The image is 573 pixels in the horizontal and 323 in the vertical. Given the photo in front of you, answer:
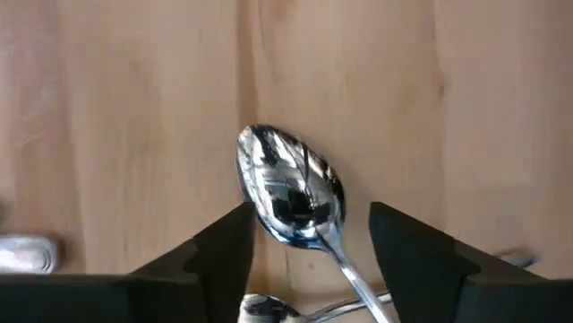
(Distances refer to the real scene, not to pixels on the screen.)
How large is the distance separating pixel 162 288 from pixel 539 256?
0.627ft

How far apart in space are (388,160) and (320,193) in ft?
0.14

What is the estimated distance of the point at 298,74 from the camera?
0.14 meters

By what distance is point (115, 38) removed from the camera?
0.14 metres

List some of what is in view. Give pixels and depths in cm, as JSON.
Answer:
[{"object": "shiny spoon", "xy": [291, 189], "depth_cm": 12.8}]

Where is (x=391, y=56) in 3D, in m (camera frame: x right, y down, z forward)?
(0.052, -0.054, 0.145)

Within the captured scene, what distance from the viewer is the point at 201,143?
143 millimetres

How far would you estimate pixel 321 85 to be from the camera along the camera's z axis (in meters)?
0.14

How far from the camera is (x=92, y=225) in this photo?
143mm

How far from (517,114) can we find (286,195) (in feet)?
0.42

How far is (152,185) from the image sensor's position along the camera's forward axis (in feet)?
0.47

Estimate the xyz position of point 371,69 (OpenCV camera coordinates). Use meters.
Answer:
(0.041, -0.047, 0.145)

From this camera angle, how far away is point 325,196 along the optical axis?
13.0 centimetres

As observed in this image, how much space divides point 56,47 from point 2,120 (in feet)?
0.14

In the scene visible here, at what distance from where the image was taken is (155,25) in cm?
14.0
